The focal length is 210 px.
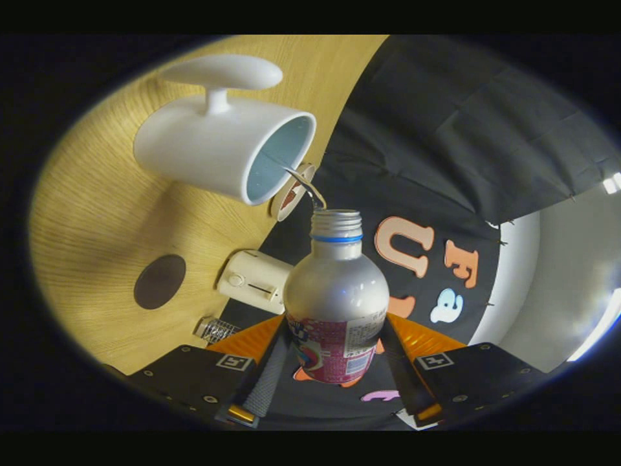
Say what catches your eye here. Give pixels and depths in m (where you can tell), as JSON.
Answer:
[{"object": "cup", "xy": [224, 147], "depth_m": 0.078}, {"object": "small disc", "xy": [292, 193]}, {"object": "dark round coaster", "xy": [160, 281], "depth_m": 0.204}, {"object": "wooden table", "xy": [97, 213]}]

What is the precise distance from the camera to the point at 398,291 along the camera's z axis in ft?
2.523

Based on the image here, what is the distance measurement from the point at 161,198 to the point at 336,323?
18.0 centimetres

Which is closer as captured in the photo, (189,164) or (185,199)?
(189,164)

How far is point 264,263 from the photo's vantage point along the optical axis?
0.450 m

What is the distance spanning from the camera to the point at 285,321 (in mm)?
131

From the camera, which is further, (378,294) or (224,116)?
(378,294)

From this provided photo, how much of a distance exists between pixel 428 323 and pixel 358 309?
2.987 feet

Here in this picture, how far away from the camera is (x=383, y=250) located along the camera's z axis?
0.806 metres

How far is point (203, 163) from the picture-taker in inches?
3.31

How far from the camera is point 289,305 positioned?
0.366 feet

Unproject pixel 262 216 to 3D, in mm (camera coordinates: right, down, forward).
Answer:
(-119, -47, 512)

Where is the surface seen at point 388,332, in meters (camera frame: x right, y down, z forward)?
(0.047, 0.071, 0.111)

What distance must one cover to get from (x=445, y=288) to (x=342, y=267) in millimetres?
935

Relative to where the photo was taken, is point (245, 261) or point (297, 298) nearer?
point (297, 298)

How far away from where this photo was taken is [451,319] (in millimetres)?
757

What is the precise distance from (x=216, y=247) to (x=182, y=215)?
0.495ft

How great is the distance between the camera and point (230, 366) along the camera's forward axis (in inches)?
2.67
